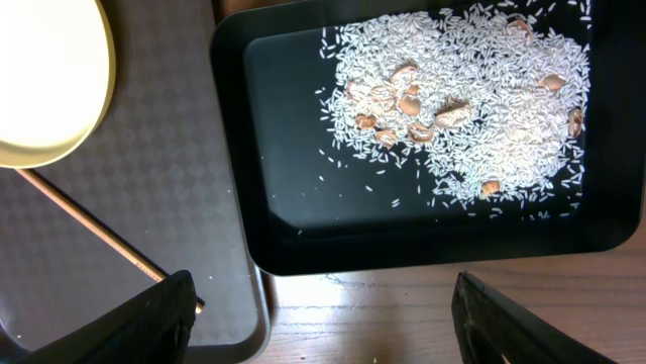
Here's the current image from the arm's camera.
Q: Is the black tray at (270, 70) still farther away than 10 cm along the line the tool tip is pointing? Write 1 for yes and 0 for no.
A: 1
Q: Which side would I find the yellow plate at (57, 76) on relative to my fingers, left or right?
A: Left
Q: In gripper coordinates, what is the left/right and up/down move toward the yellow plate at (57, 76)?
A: 21.5 cm left / 3.9 cm up
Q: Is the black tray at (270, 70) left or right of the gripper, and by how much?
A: 3.9 cm left
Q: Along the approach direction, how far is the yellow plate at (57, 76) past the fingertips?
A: 20.1 cm
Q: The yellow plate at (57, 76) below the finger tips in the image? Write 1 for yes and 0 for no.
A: 0
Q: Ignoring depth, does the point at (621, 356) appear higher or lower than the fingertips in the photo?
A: Lower
